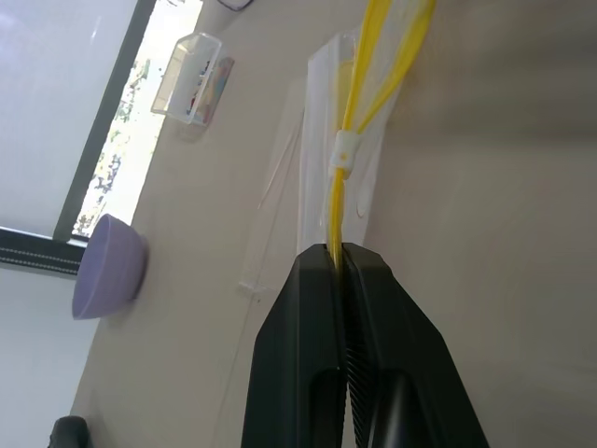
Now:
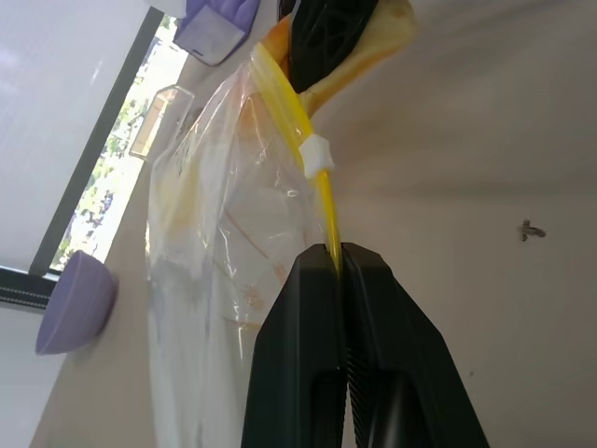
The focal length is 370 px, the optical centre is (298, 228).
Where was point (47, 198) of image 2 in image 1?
[64, 162]
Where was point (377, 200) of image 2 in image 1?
[480, 145]
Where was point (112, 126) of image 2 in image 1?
[125, 84]
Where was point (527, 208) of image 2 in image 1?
out of view
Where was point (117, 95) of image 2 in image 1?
[128, 50]
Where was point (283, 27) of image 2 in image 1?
out of view
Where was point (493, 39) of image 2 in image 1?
out of view
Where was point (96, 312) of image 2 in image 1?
[130, 276]
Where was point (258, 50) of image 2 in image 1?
out of view
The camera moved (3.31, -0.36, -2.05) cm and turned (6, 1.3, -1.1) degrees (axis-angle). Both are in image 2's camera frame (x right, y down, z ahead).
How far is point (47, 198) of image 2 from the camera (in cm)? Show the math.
Same point in image 1: (64, 162)
Lens distortion: small
Corrected for the turn = (64, 162) rotated by (-6, -1.3, 1.1) degrees = (56, 196)
Shift in x = 56 − 47 = 9 px, too small to triangulate
Depth ≈ 72.8 cm
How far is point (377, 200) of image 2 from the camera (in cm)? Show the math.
Same point in image 1: (480, 145)
Lens distortion: small
Corrected for the turn = (480, 145) rotated by (-6, -1.3, 1.1) degrees = (468, 189)
Shift in x = 468 − 377 = 91 px
Pixels from centre = 468 − 298 = 170 px
Depth = (focal length × move right − pixels from centre × move ahead) ÷ shift = (370 × 3.31 − 170 × (-2.05)) ÷ 91 = (1224.7 − (-348.5)) ÷ 91 = 1573.2 ÷ 91 = 17.3 cm
